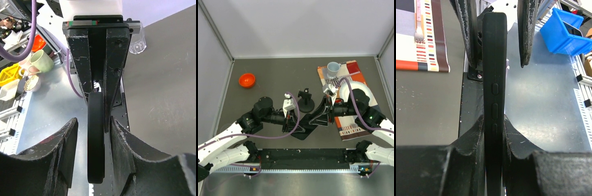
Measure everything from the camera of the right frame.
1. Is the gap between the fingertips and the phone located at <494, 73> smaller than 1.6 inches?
no
